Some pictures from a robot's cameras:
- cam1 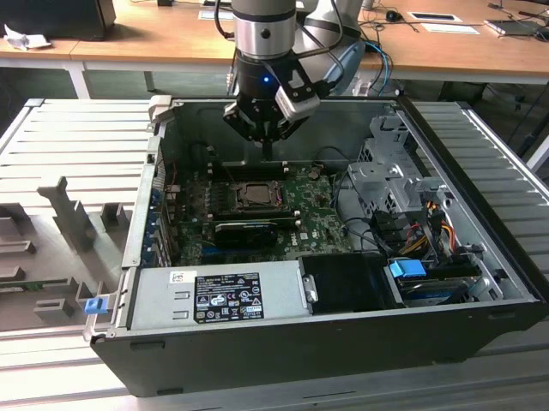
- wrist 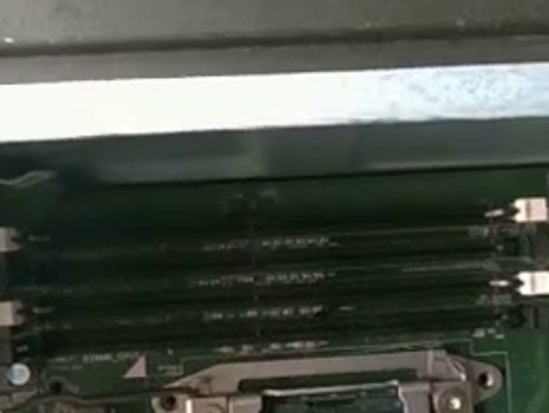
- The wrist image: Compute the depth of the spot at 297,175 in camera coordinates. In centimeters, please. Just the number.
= 24.5
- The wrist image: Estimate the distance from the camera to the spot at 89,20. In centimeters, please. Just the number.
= 10.1
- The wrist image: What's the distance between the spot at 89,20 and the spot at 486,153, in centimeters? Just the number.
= 15.0
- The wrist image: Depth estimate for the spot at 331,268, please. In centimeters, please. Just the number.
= 24.6
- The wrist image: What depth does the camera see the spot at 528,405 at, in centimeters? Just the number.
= 24.4
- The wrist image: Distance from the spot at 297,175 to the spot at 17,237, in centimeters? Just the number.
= 7.9
